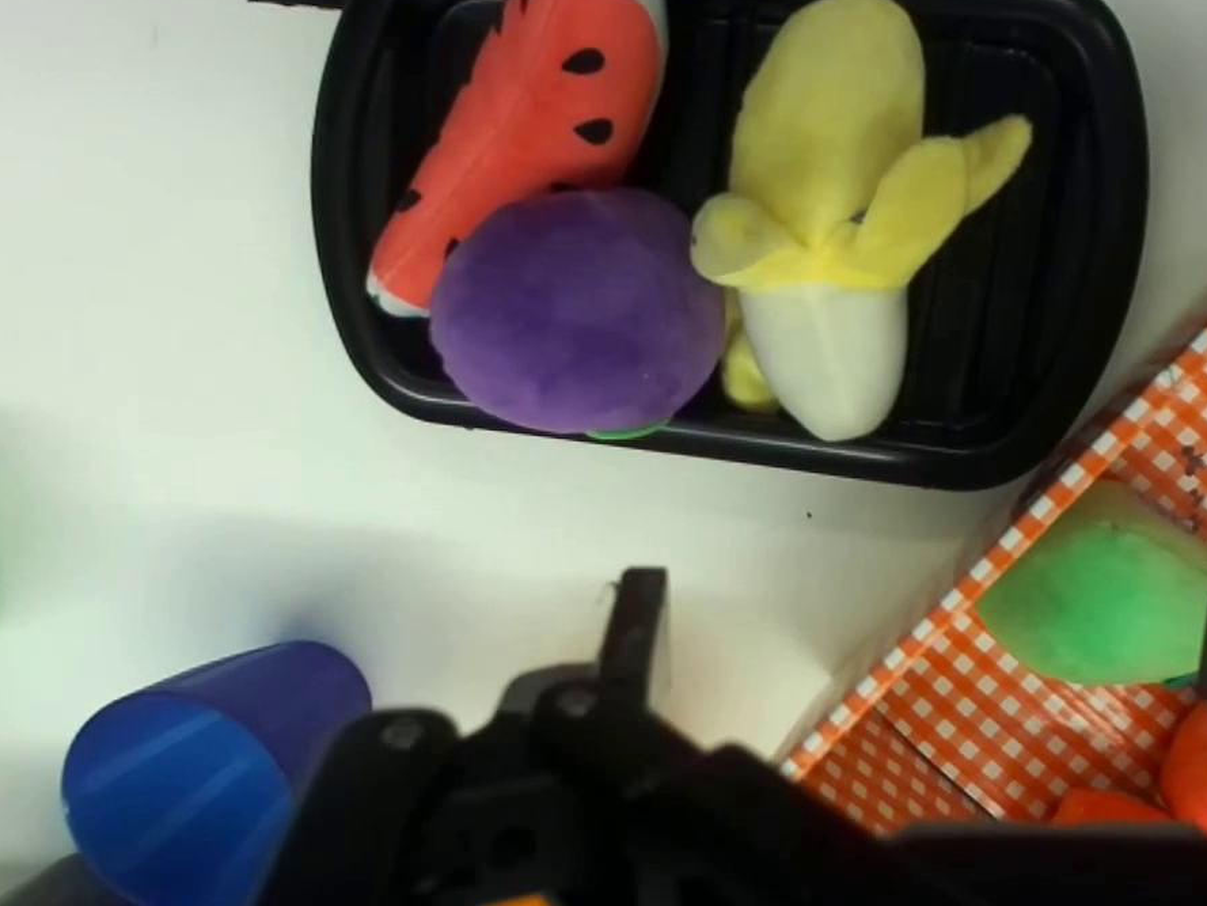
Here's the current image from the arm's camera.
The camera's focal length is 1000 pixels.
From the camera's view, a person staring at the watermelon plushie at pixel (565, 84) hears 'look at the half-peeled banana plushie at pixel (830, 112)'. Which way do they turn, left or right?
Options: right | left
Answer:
right
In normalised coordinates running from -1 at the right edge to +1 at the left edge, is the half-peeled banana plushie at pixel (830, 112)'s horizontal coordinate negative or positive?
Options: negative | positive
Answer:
negative
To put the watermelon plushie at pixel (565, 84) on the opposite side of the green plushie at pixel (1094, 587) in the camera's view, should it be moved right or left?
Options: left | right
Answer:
right
